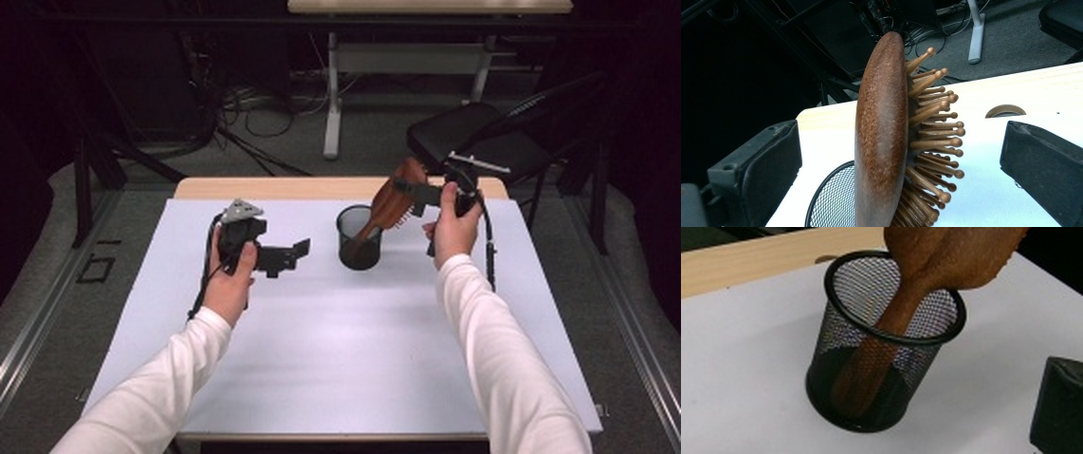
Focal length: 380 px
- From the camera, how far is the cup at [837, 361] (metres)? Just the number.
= 0.244
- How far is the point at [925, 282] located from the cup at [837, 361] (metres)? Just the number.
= 0.076
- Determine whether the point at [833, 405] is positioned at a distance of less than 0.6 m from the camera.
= Yes
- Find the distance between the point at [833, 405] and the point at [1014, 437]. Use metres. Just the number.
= 0.153
